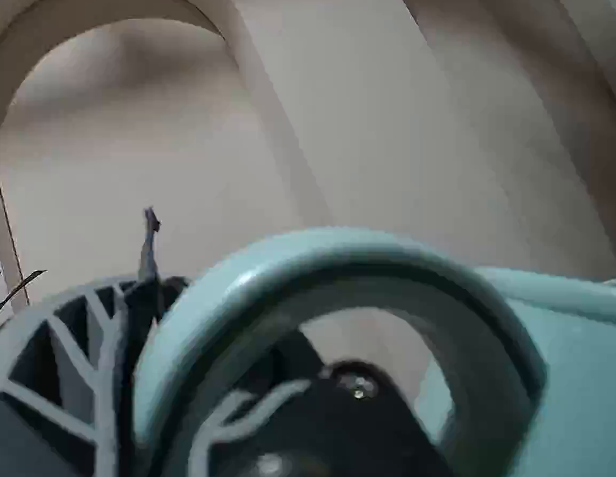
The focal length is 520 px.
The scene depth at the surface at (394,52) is 5 ft.
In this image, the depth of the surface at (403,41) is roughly 5 ft.
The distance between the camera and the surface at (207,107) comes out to 5 ft.
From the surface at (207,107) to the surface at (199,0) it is 1 ft.
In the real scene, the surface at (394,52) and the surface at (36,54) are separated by 4 ft, point to point.
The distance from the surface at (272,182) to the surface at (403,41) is 2 ft.
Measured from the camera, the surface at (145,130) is 5 ft away.
